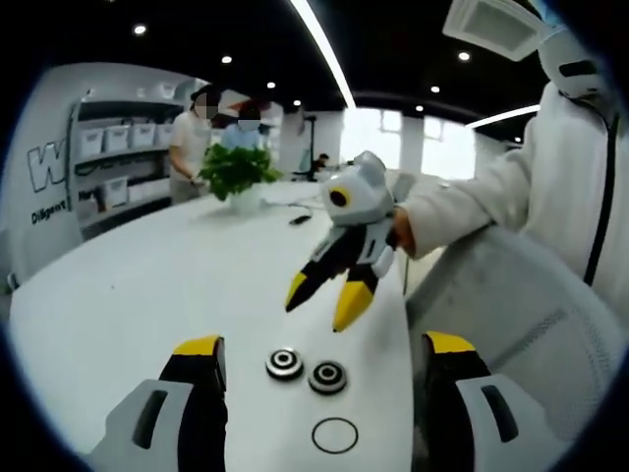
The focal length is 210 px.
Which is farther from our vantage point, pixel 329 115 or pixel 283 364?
pixel 329 115

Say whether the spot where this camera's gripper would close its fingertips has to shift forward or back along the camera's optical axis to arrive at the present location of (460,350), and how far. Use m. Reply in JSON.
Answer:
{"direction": "back", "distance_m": 0.042}

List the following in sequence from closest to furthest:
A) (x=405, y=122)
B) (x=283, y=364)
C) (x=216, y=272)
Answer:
1. (x=283, y=364)
2. (x=216, y=272)
3. (x=405, y=122)

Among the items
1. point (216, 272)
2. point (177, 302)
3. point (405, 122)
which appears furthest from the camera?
point (405, 122)

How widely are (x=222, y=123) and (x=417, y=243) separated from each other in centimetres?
360.4

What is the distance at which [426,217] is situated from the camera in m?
0.271

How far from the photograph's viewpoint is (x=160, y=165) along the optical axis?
2.014 metres

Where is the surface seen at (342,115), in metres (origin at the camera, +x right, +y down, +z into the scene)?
(0.554, -3.091, 4.453)

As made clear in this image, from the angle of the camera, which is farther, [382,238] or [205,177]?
[205,177]

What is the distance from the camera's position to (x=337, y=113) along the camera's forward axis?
4465 mm

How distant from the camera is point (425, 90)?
3117 millimetres

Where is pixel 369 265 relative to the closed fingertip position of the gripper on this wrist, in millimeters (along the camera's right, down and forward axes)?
(44, -35, 83)

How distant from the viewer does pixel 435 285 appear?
310 mm

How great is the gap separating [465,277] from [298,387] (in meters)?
0.275

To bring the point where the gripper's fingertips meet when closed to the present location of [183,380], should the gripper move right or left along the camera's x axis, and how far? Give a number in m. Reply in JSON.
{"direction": "left", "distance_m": 0.058}

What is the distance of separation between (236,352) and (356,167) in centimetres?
27.4

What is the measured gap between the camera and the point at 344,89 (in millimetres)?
3371

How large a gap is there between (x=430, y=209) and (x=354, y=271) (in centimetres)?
16.3

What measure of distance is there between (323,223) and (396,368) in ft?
1.922

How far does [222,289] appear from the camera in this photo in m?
0.354

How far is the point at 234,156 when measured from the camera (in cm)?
73.9

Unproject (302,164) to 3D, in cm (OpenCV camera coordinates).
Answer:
(-19.2, -83.6, 216.4)

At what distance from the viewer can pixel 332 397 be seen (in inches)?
7.20

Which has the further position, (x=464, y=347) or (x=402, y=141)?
(x=402, y=141)

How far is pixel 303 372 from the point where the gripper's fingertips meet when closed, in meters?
0.141

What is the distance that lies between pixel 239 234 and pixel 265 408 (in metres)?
0.532

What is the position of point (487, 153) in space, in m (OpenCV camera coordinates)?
(4.365, -2.283, 3.775)
